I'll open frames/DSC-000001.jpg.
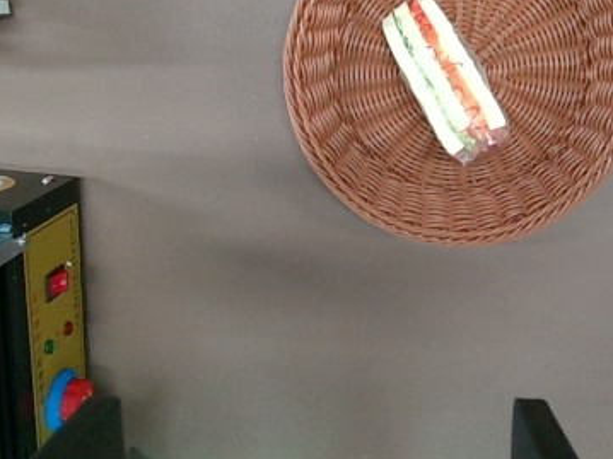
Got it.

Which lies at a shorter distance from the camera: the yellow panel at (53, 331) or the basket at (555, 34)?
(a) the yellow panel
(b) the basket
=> b
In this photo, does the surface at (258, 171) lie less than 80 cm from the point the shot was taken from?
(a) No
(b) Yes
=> b
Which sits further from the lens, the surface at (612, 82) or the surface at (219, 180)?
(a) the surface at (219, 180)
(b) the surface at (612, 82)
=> a
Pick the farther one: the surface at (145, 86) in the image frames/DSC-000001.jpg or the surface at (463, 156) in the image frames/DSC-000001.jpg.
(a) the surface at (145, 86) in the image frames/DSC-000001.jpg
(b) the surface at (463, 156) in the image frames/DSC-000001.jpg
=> a
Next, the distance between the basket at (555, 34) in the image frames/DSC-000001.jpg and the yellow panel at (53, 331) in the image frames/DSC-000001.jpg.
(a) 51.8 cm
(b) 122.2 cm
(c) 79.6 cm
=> a
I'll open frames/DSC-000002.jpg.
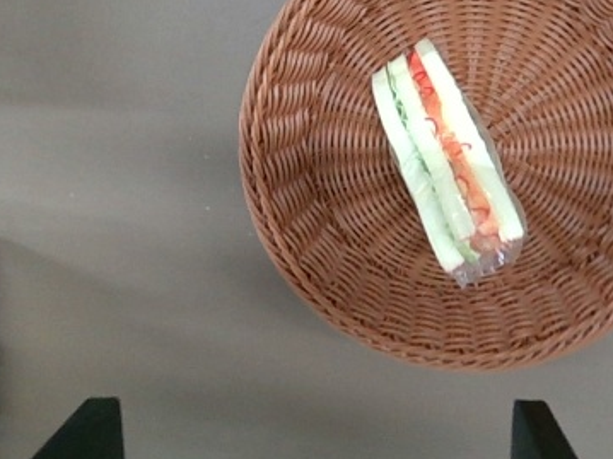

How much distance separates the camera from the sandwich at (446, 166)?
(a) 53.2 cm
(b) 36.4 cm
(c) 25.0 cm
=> b
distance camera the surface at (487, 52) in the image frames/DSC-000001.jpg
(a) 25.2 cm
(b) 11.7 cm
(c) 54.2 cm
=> c
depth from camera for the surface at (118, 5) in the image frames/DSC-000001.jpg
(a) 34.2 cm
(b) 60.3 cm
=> b
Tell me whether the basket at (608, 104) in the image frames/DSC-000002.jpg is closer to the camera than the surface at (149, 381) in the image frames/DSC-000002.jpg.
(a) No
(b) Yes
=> b
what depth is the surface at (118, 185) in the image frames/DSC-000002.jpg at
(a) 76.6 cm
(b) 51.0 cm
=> b
